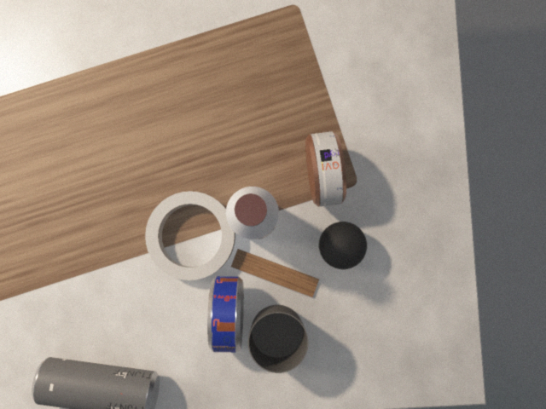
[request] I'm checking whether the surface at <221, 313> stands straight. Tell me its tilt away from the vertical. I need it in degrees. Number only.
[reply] 82
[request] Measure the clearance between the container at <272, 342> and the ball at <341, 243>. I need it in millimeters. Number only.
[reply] 69
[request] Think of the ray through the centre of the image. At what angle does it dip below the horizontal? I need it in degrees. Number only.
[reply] 86
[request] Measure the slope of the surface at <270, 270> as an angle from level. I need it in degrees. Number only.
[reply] 0
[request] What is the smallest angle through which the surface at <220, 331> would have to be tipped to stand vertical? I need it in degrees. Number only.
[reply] 71
